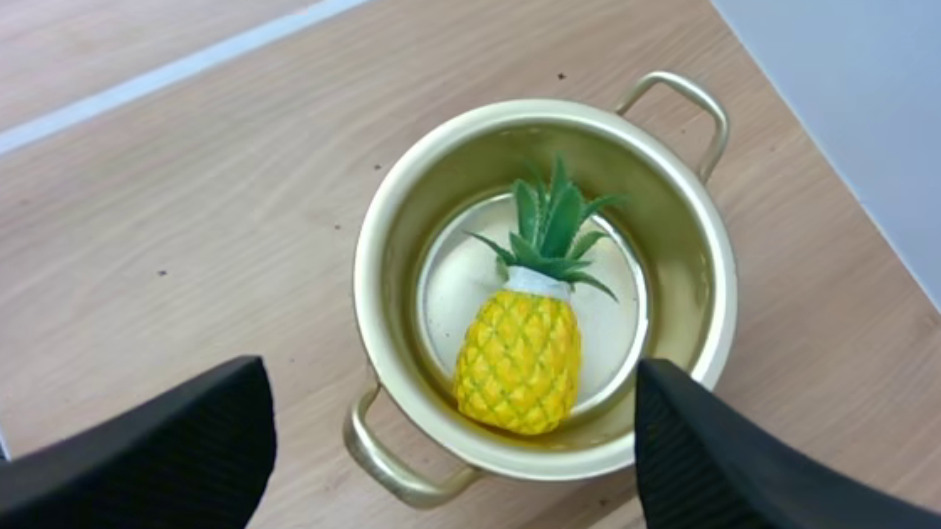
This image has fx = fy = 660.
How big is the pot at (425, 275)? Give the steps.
Physical size ≈ 16.3 cm
Edge pixels: (357, 323), (733, 255)
Apparent size = √((733 - 357)² + (323 - 255)²) = 382 px
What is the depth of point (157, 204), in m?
0.339
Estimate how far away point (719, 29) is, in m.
0.413
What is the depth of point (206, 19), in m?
0.376
